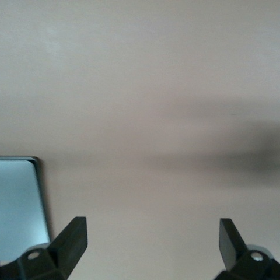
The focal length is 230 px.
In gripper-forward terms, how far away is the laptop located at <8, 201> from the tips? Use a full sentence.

The laptop located at <8, 201> lies ahead of the gripper tips, along the gripper axis, by 22.5 cm.

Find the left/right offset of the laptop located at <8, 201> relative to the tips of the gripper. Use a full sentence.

The arm's lateral step to align the jaws with the laptop located at <8, 201> is 27.2 cm left.

